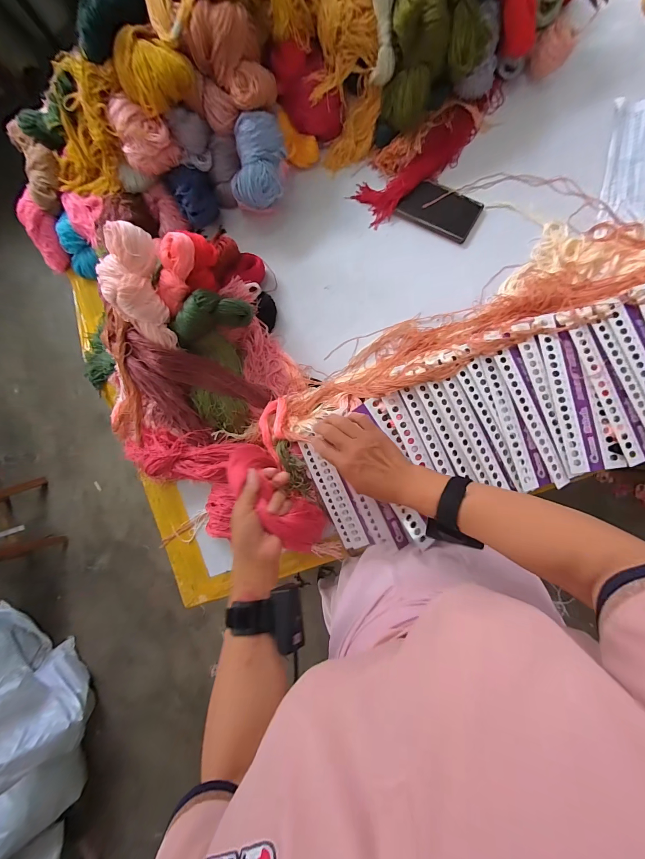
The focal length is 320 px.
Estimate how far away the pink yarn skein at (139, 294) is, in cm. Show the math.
Edges: (126, 221), (151, 342)
True size ~ 19.1 cm
Size in the image = sqrt((151 - 126)**2 + (342 - 221)**2) = 124 px
Distance from the camera = focal length * true size / size in the image = 320 * 19.1 / 124 = 49.3 cm
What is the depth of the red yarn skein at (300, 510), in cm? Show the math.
Edges: (230, 451), (317, 543)
True size ~ 19.4 cm
Size in the image = sqrt((317 - 230)**2 + (543 - 451)**2) = 127 px
Distance from the camera = focal length * true size / size in the image = 320 * 19.4 / 127 = 48.9 cm
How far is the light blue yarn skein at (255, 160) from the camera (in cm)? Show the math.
Edges: (262, 110), (256, 211)
True size ~ 18.0 cm
Size in the image = sqrt((262 - 256)**2 + (211 - 110)**2) = 101 px
Distance from the camera = focal length * true size / size in the image = 320 * 18.0 / 101 = 57.0 cm
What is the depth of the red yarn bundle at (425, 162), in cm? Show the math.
Edges: (368, 207), (474, 120)
True size ~ 25.4 cm
Size in the image = sqrt((474 - 368)**2 + (207 - 120)**2) = 137 px
Distance from the camera = focal length * true size / size in the image = 320 * 25.4 / 137 = 59.3 cm
